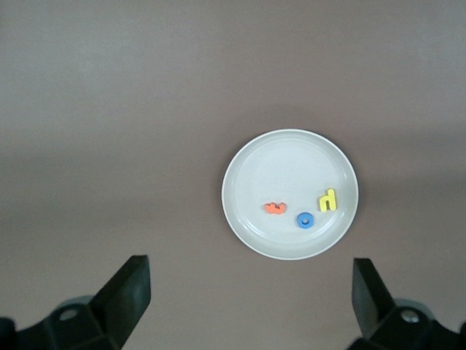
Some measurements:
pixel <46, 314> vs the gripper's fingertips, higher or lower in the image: Lower.
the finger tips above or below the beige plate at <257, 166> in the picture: Below.
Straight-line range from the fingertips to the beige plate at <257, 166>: 13.8 inches.
